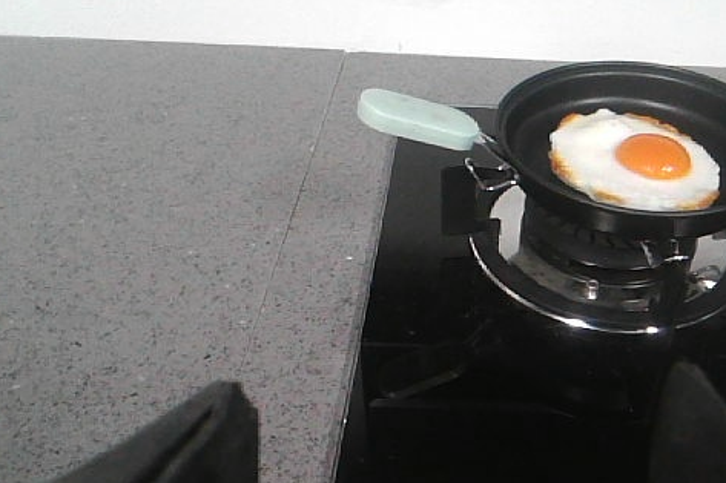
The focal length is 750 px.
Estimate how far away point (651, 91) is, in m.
0.484
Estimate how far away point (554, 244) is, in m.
0.439
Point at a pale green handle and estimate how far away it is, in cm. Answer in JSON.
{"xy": [398, 114], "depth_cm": 37.9}
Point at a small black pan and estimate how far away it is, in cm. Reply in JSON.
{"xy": [708, 109], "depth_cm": 46.9}
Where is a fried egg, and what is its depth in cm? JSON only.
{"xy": [630, 160], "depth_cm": 42.2}
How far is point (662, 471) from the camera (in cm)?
11.6
